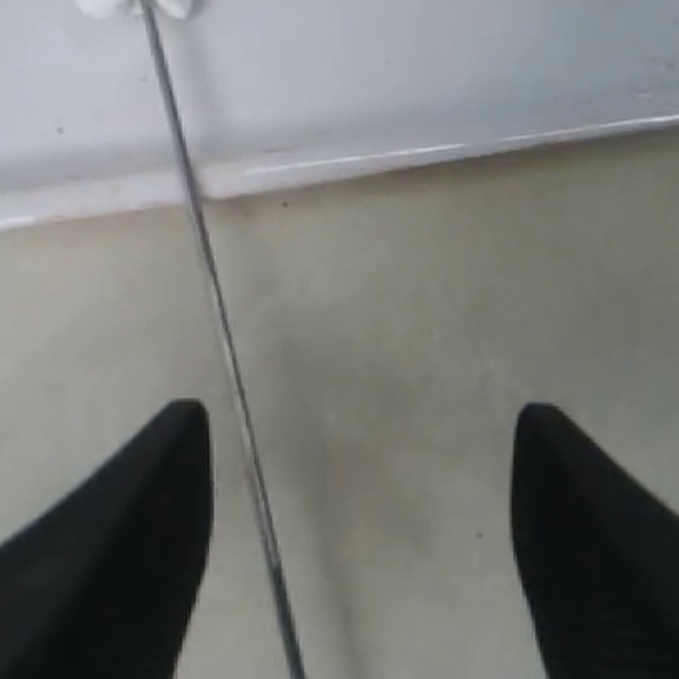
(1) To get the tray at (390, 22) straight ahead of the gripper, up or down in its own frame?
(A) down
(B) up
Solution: (B) up
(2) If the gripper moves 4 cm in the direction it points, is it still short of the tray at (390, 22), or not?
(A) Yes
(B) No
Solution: (A) Yes
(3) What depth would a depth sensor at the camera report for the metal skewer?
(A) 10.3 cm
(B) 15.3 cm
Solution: (B) 15.3 cm
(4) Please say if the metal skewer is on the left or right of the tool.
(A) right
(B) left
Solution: (B) left
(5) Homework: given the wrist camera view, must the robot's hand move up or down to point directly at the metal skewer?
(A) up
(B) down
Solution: (B) down
